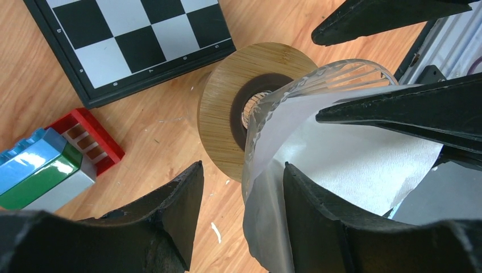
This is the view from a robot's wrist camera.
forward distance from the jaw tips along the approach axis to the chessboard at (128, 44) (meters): 0.132
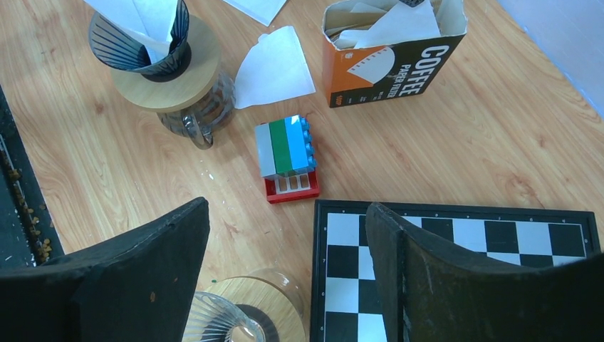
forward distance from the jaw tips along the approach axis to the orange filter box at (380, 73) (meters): 0.230
